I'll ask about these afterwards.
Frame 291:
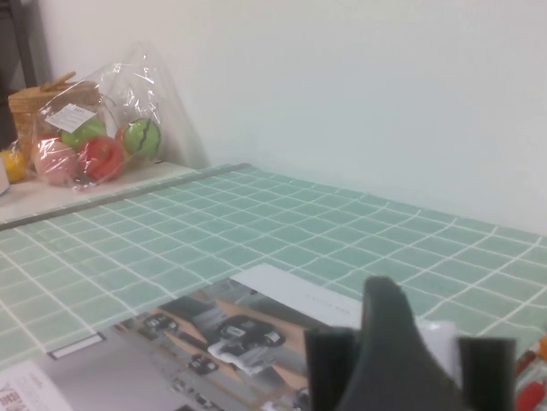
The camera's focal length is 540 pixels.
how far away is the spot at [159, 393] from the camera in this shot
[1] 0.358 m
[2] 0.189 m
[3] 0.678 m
[1] 0.358 m
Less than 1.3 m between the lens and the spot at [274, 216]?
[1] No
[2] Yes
[2] Yes
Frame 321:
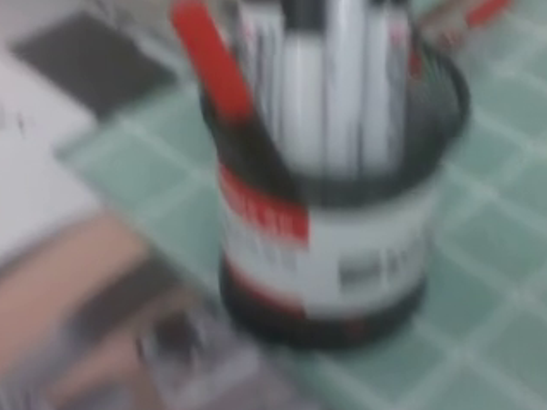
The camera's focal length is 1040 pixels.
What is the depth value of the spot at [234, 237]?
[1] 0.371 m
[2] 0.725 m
[1] 0.371 m
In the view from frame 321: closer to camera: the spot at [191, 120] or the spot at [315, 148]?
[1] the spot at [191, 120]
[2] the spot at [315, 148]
[2] the spot at [315, 148]
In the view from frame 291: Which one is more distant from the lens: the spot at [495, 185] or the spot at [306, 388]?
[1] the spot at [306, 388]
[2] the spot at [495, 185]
[2] the spot at [495, 185]
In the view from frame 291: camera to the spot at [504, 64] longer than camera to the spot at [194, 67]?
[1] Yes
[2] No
[2] No
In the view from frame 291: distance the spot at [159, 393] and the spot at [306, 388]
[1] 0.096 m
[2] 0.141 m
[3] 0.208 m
[1] 0.096 m
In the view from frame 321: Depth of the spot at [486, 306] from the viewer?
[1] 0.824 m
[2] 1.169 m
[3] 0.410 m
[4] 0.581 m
[3] 0.410 m
